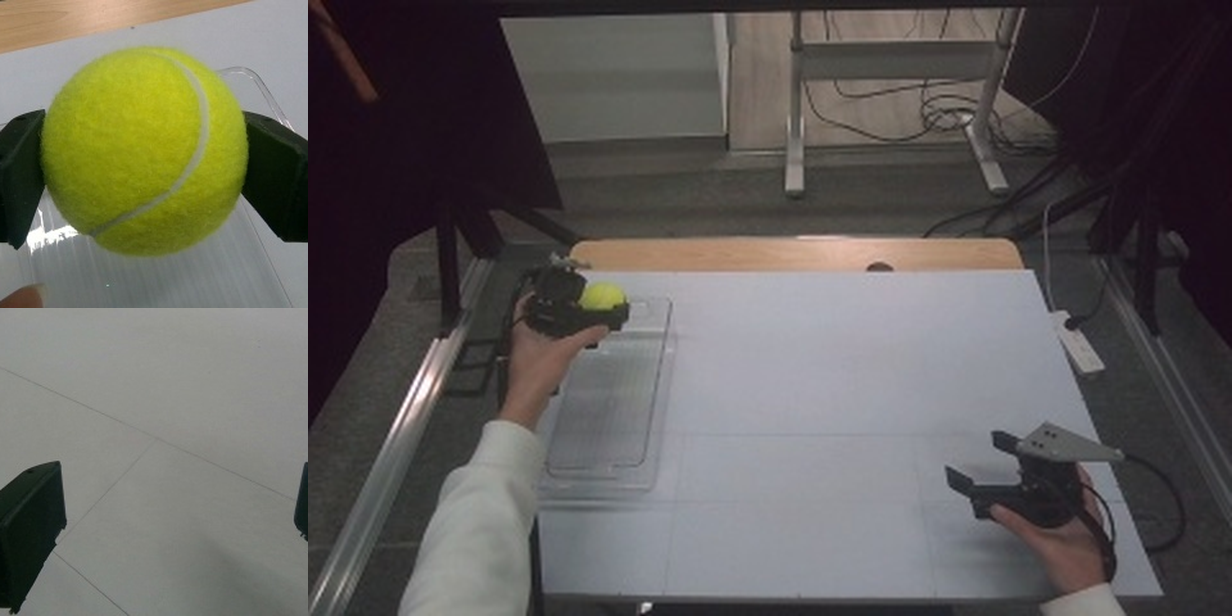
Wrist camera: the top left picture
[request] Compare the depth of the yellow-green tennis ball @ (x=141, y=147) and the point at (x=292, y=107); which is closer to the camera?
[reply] the yellow-green tennis ball @ (x=141, y=147)
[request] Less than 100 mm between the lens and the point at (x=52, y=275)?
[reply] no
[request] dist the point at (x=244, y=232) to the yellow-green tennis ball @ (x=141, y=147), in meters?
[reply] 0.145 m
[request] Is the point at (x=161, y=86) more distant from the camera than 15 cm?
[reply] no
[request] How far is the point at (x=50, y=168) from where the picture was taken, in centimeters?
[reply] 8.9 cm
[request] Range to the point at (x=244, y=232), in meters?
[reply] 0.195 m
